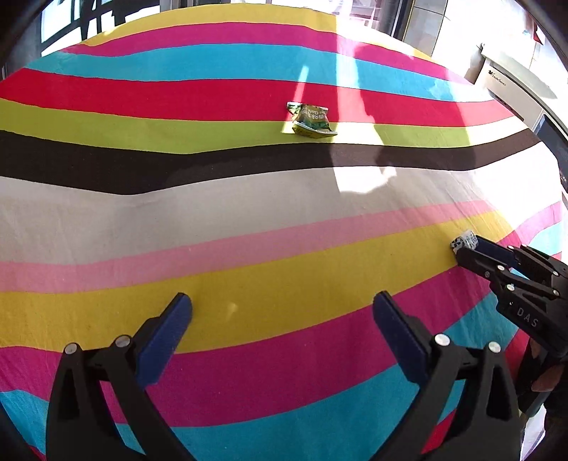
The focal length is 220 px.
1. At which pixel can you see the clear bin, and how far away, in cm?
No clear bin in view, so I can't say.
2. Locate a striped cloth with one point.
213,199
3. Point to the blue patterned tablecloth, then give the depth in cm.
I don't see a blue patterned tablecloth.
